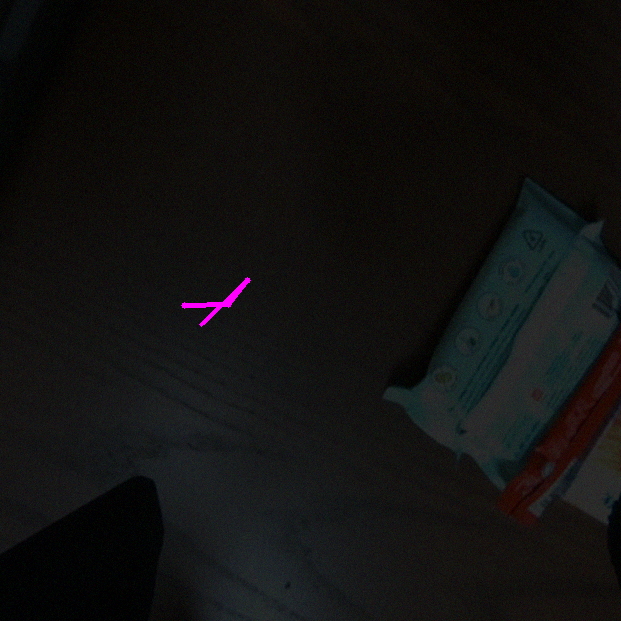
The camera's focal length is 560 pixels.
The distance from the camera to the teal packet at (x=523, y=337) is 25.3 cm.
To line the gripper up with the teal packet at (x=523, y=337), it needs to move 6.4 cm right.
